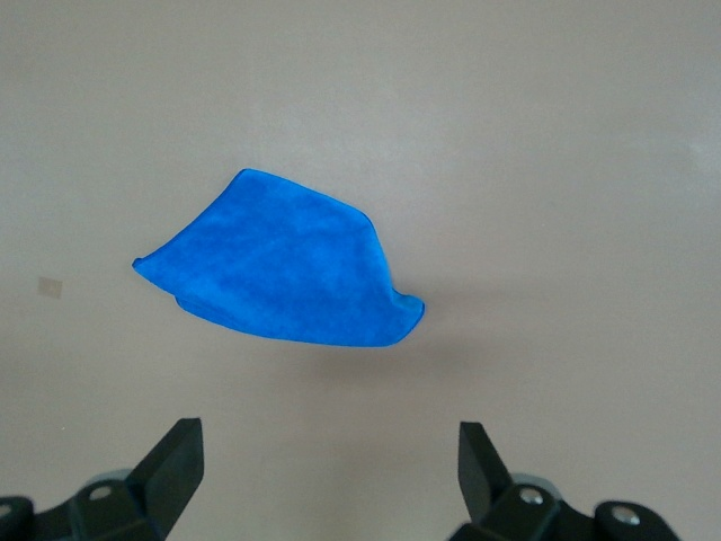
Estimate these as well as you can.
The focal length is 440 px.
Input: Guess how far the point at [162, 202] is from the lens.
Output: Roughly 55 centimeters.
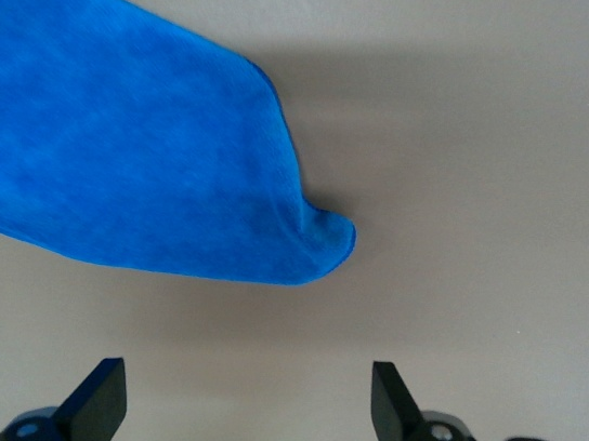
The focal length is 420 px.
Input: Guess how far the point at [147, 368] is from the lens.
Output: Roughly 40 centimeters.
